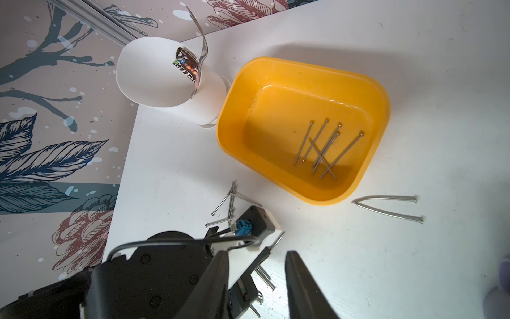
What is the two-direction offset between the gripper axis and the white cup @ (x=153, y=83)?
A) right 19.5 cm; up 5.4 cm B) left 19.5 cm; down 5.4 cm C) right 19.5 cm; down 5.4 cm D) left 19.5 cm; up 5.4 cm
D
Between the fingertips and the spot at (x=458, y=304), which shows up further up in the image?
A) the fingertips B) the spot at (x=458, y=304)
A
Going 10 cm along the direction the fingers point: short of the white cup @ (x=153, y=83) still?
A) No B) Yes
B
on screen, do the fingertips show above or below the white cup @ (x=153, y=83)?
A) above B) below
B
